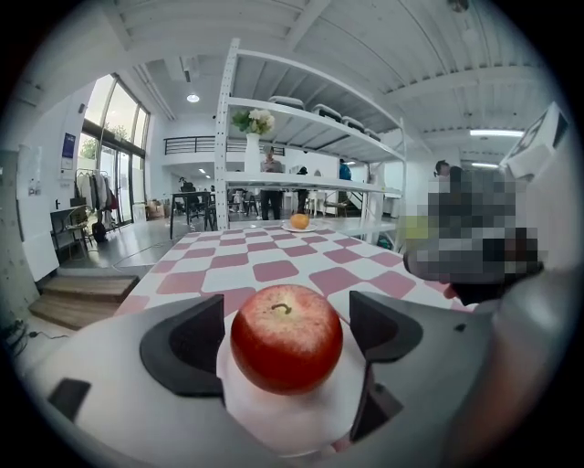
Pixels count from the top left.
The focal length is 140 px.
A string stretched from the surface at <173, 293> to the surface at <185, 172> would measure 6.83 metres.
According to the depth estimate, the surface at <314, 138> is 1.14 metres from the camera.
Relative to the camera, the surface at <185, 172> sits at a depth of 4.76 metres.
